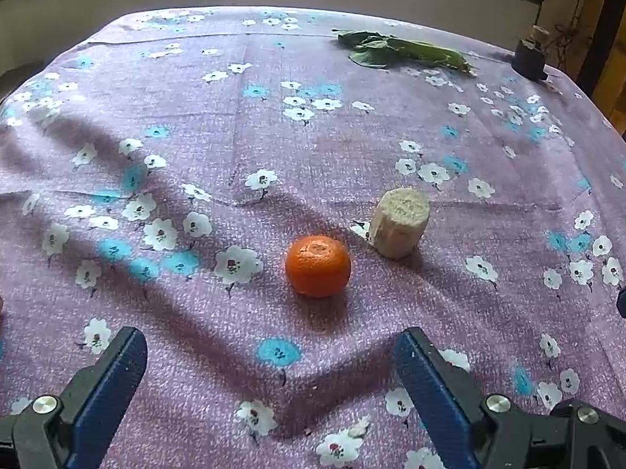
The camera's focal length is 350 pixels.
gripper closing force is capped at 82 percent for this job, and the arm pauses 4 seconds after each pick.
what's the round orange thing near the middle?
a small orange citrus fruit
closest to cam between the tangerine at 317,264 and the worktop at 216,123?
The tangerine.
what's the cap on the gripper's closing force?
the closing force is capped at 82 percent.
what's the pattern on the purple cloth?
white and blue flowers
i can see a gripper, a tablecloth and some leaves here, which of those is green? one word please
leaves
